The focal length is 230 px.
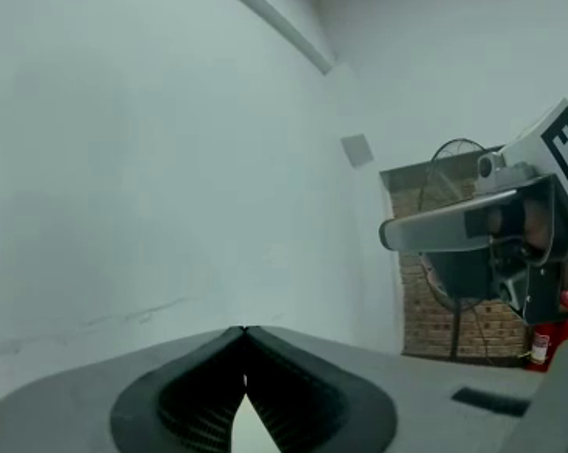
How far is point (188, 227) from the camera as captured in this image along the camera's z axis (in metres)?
0.470

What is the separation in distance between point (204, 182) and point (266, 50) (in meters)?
0.733

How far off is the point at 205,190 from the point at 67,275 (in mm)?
338

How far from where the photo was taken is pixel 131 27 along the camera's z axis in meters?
0.357

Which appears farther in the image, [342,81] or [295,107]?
[342,81]

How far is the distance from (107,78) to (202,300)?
1.665 feet

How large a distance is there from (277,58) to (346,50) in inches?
38.04

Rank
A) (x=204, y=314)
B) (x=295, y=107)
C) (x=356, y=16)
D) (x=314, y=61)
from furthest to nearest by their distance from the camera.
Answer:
(x=356, y=16) → (x=314, y=61) → (x=295, y=107) → (x=204, y=314)

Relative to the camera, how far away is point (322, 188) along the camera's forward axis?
1.086 m

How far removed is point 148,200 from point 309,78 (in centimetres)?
119.1

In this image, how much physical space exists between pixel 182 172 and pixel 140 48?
313mm

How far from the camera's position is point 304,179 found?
947 millimetres

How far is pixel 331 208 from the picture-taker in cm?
114.8

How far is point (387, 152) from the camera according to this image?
1452 millimetres

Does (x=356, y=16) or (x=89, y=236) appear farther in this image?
(x=356, y=16)

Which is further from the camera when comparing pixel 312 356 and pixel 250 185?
pixel 250 185

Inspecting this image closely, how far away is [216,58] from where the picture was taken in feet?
1.931

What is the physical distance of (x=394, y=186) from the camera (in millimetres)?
1616

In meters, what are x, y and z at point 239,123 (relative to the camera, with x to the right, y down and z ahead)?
(-0.124, -0.306, 0.646)

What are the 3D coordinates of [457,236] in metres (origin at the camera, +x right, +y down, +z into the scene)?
(0.116, 0.008, 0.145)

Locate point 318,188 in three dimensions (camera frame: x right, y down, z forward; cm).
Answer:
(15.8, -16.9, 105.2)

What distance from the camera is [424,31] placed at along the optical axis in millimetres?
1255

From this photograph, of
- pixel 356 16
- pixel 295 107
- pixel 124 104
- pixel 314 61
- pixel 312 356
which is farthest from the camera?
pixel 356 16
